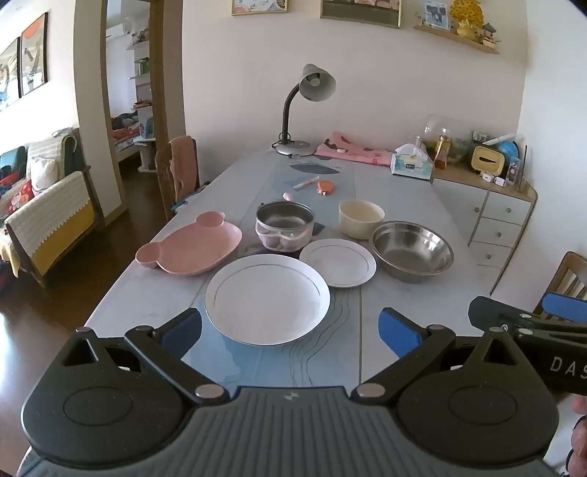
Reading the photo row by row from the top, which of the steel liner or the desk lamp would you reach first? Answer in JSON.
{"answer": "the desk lamp"}
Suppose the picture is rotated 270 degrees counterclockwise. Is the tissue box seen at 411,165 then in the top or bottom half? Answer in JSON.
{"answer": "bottom"}
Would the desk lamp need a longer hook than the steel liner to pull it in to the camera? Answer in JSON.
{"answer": "yes"}
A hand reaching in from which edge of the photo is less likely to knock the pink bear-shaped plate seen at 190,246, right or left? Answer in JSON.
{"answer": "right"}
